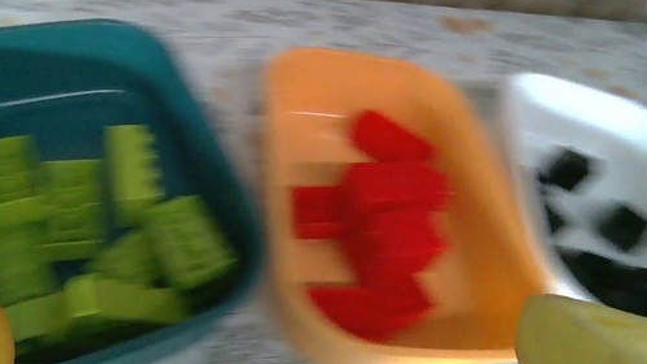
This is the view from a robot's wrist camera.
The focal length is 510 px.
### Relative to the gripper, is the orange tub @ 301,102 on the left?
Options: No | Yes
No

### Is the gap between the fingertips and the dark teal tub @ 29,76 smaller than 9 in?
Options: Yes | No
No

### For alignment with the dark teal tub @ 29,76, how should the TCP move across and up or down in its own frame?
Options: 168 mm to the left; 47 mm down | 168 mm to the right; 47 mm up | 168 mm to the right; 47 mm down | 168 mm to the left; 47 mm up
168 mm to the left; 47 mm down

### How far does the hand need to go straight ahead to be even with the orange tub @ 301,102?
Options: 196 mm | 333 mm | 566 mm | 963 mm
333 mm

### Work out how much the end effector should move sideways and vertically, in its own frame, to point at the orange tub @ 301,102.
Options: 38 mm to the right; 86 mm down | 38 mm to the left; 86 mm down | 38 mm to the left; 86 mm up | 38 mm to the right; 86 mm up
38 mm to the right; 86 mm down

